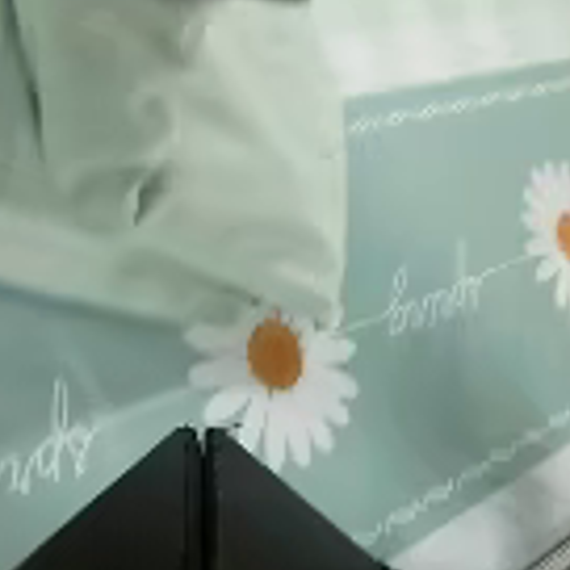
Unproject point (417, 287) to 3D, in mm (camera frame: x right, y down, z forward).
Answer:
(80, 1, 618)

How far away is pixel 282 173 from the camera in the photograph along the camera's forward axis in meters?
0.56

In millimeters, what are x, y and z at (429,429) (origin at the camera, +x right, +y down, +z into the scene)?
(85, 85, 597)

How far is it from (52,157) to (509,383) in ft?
1.12

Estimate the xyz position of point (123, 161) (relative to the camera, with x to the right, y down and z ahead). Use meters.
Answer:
(-0.079, -0.061, 0.492)

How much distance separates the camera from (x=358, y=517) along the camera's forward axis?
54.4 cm

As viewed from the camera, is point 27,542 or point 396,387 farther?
point 396,387

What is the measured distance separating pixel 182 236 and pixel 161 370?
0.07 m

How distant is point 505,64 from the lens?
734 millimetres

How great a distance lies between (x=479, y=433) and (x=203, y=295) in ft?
0.72

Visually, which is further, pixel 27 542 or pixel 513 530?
pixel 513 530

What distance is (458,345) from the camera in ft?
2.08

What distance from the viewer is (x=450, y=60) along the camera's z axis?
0.69 metres

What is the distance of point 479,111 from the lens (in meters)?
0.70

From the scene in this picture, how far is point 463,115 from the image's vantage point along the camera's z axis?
68.7 cm

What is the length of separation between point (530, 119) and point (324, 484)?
34.2cm

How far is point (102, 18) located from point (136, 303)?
5.67 inches

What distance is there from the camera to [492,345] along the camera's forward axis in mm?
656

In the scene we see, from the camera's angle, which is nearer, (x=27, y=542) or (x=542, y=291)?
(x=27, y=542)

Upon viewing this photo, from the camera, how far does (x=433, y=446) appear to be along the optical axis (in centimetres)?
59.7

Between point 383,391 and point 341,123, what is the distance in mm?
160
